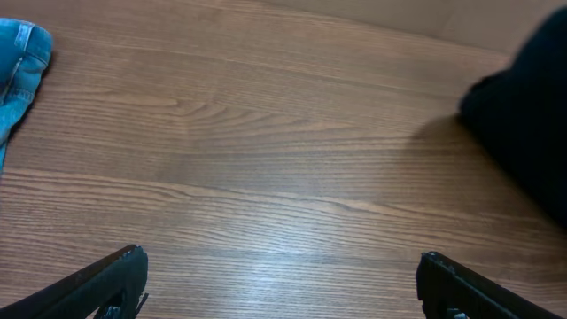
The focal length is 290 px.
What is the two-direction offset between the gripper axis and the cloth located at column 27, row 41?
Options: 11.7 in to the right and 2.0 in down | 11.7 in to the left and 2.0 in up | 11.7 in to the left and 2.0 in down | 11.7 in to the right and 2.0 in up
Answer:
11.7 in to the left and 2.0 in up
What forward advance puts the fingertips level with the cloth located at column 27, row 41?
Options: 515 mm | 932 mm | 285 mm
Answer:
285 mm
